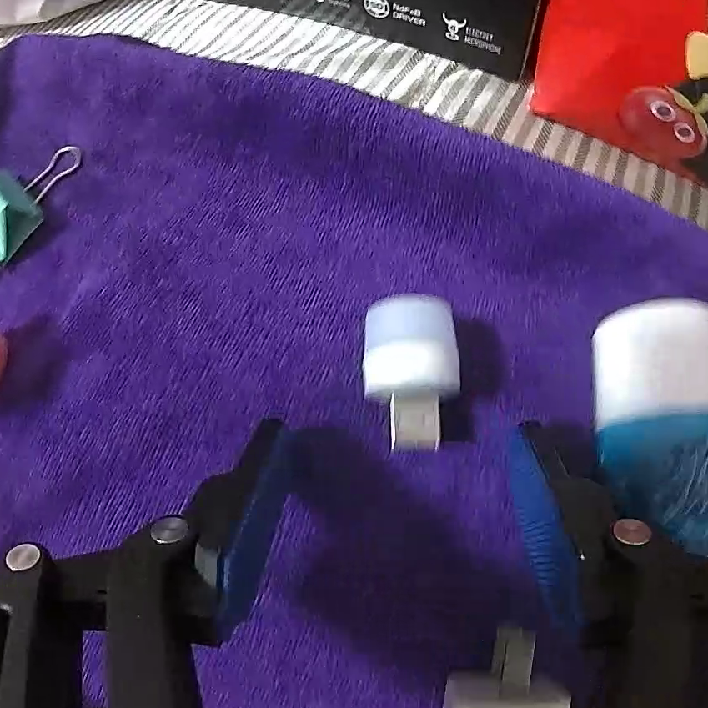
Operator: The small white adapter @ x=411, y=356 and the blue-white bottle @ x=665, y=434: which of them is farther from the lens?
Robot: the small white adapter
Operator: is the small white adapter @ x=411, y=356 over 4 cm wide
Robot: no
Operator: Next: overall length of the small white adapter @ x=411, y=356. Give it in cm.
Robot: 3.7 cm
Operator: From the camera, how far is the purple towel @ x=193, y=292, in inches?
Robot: 5.7 in
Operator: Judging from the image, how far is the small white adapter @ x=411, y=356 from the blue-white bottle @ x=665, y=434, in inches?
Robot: 2.3 in
